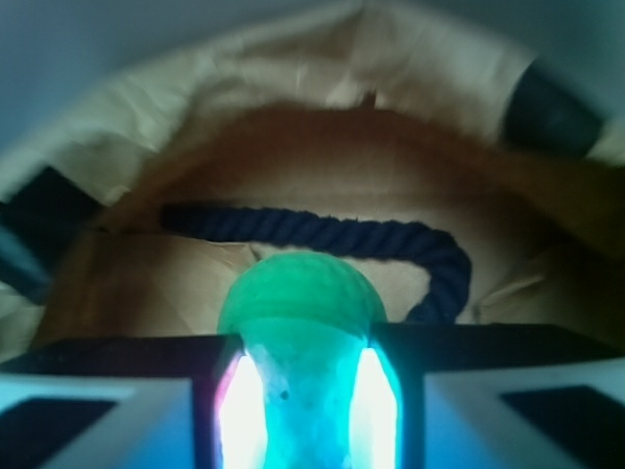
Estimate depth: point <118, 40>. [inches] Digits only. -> 6.6
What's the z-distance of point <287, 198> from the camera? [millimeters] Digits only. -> 170
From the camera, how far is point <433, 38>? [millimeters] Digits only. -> 80
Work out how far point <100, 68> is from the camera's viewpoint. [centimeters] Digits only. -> 17.2
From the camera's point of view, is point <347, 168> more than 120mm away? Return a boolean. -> True
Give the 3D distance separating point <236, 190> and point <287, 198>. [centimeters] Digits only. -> 2.6
